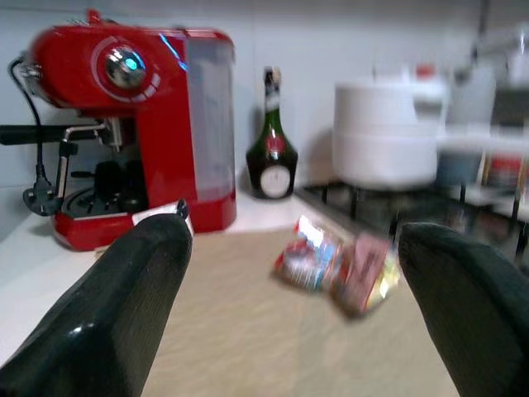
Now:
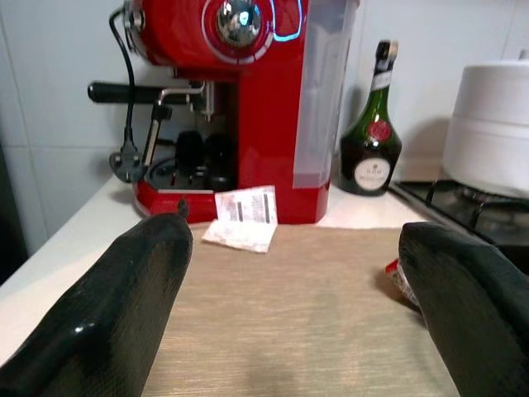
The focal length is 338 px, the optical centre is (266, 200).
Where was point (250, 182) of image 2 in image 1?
[159, 201]
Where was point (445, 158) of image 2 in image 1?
[333, 162]
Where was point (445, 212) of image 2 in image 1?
[338, 206]
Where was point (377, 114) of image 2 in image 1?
[273, 130]
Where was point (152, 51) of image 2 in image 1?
[53, 96]
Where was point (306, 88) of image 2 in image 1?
[197, 115]
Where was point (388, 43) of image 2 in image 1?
[270, 69]
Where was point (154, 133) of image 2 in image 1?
[64, 168]
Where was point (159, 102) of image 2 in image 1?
[64, 140]
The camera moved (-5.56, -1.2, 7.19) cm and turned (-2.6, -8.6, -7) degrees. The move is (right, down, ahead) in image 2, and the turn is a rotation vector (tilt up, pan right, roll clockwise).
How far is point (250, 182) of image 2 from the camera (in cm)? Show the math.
In image 1: (159, 201)
Lens distortion: small
Corrected for the turn = (159, 201) rotated by (2.6, 8.6, 7) degrees = (214, 176)
Shift in x = 214 − 250 = -36 px
Pixels from centre = 214 − 266 = -52 px
Depth = (focal length × move right − pixels from centre × move ahead) / shift = (338 × (-5.56) − (-52) × 7.19) / (-36) = (-1879.28 − (-373.88)) / (-36) = -1505.4 / (-36) = 41.8 cm
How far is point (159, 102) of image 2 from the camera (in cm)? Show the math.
In image 1: (64, 140)
Lens distortion: small
Corrected for the turn = (64, 140) rotated by (2.6, 8.6, 7) degrees = (135, 109)
Shift in x = 135 − 159 = -24 px
Pixels from centre = 135 − 266 = -131 px
Depth = (focal length × move right − pixels from centre × move ahead) / shift = (338 × (-5.56) − (-131) × 7.19) / (-24) = (-1879.28 − (-941.89)) / (-24) = -937.39 / (-24) = 39.1 cm
